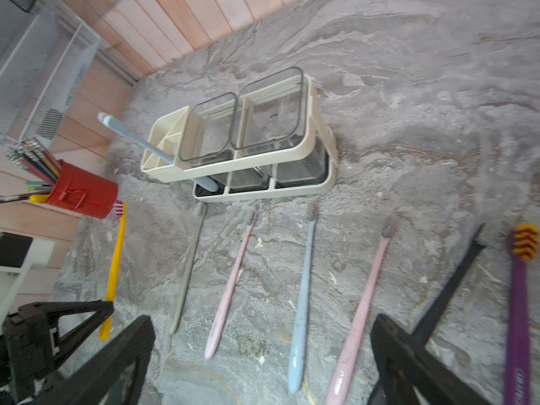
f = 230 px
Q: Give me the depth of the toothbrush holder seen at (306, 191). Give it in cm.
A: 28.9 cm
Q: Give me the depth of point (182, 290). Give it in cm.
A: 34.3 cm
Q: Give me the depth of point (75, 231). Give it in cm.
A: 60.0 cm
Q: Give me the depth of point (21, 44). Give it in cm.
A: 48.2 cm
